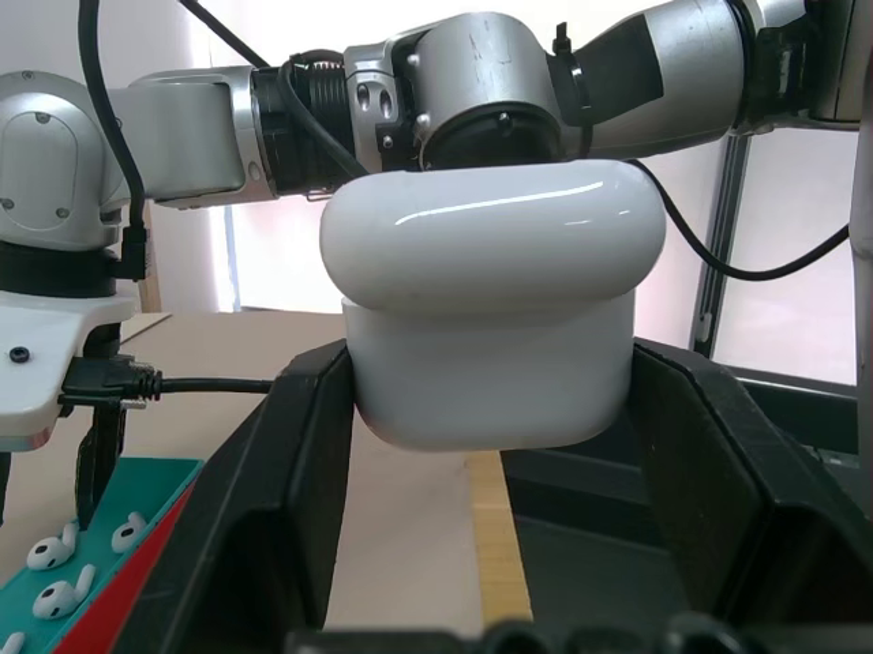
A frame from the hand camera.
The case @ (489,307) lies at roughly 8.0cm from the camera.
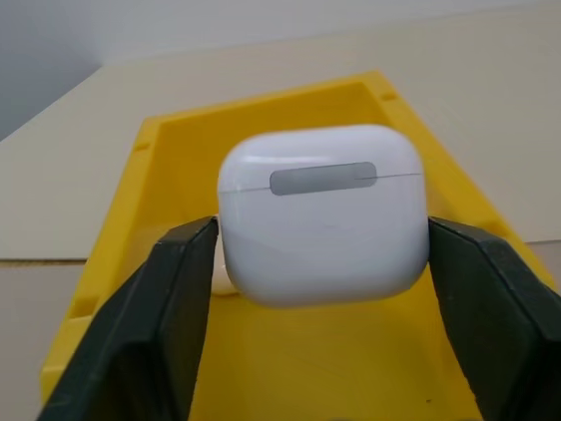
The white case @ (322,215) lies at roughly 8.9cm from the camera.
